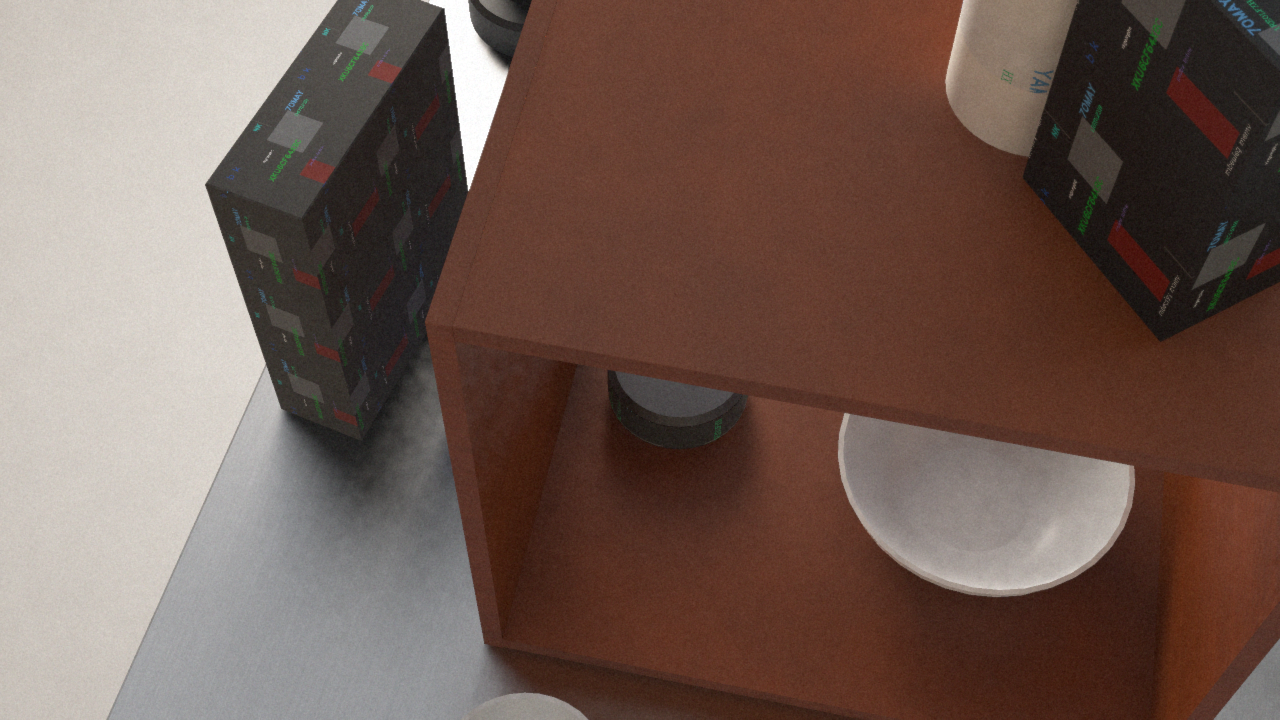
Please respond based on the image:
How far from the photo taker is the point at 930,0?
78.4cm

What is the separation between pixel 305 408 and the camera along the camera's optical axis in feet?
3.39

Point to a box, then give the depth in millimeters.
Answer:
(347, 207), 896 millimeters

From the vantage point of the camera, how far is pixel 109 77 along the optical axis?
198.0 centimetres

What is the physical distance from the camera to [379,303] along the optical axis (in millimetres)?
987

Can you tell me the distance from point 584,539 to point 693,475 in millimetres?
76

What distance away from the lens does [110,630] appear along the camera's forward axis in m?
1.62

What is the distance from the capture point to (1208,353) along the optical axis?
68.4cm

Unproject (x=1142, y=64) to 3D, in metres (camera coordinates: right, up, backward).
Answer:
(0.181, 0.107, -0.619)

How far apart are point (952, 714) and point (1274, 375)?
33.0cm

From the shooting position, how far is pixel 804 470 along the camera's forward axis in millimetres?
1017

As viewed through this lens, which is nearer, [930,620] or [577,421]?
[930,620]

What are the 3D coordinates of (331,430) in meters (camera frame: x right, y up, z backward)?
(-0.187, -0.043, -1.043)

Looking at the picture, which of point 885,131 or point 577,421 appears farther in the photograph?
point 577,421

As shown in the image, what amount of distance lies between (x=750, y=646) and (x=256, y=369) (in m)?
0.94

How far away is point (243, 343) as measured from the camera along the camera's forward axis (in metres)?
1.79

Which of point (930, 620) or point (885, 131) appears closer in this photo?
point (885, 131)

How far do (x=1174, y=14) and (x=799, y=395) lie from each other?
199mm
